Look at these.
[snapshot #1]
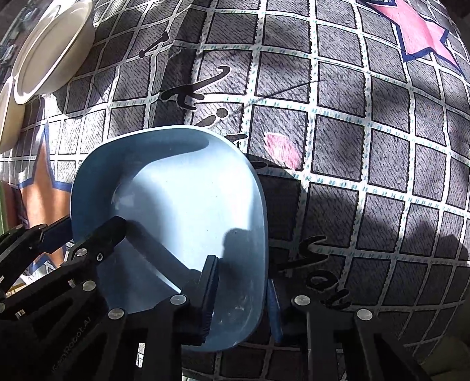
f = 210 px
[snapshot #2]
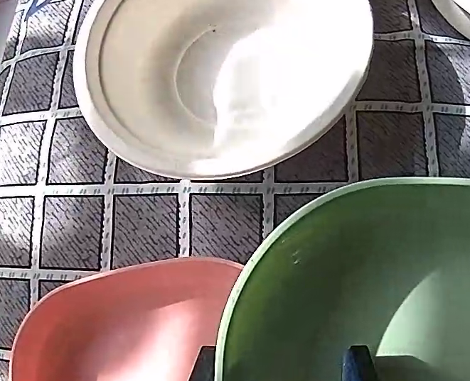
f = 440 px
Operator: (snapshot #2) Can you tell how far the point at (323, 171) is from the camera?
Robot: I'd say 184 millimetres.
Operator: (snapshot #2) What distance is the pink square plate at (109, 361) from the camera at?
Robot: Estimated at 175 millimetres.
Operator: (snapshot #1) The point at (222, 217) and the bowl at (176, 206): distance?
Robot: I get 31 millimetres.
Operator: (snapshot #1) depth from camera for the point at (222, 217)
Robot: 117 millimetres.
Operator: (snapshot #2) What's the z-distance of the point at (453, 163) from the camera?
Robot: It's about 177 millimetres away.
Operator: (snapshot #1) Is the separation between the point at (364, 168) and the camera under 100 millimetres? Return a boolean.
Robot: false
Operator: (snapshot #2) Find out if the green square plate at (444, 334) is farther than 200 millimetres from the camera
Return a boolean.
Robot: false
